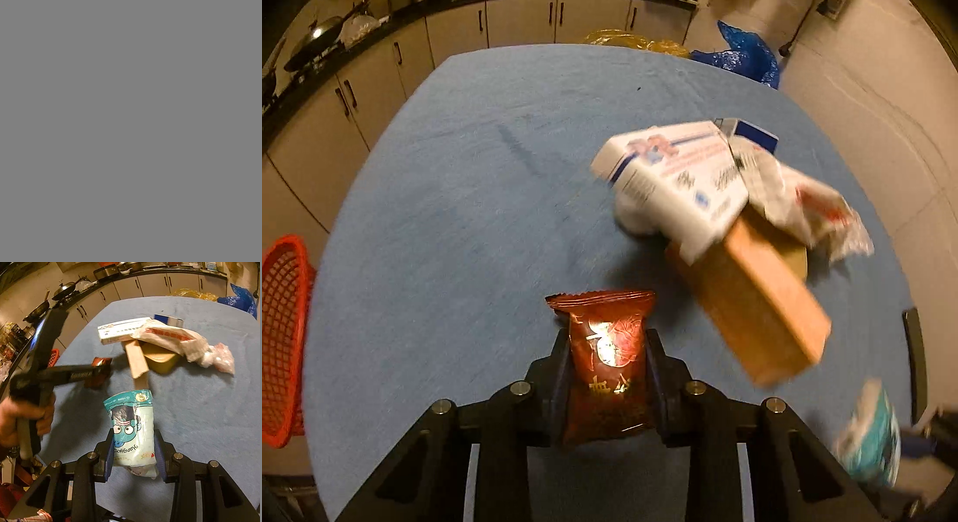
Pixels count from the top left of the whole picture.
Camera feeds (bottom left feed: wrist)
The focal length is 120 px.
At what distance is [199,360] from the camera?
0.18m

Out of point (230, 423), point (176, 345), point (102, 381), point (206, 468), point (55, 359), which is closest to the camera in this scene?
point (206, 468)

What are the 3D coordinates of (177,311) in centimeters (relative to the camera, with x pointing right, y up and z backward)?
(15.4, 27.2, -31.9)

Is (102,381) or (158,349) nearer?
(158,349)

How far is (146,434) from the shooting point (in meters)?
0.10

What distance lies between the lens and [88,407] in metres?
0.23

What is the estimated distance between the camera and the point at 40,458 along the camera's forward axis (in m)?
0.20

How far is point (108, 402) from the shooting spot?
12.2 cm

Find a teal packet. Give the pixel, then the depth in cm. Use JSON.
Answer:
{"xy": [133, 428], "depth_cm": 10.3}

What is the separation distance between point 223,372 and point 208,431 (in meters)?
0.12

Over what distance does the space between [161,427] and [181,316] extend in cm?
33.2

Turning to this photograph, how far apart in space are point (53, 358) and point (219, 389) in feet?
1.90

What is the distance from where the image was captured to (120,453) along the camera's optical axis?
0.10 m

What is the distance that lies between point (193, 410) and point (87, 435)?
0.594 ft

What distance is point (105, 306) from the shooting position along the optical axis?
1.25 meters

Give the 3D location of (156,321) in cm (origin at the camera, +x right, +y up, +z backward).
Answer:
(4.7, 13.4, -20.0)

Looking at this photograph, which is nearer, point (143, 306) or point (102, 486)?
point (102, 486)

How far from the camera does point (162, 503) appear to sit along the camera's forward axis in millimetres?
110
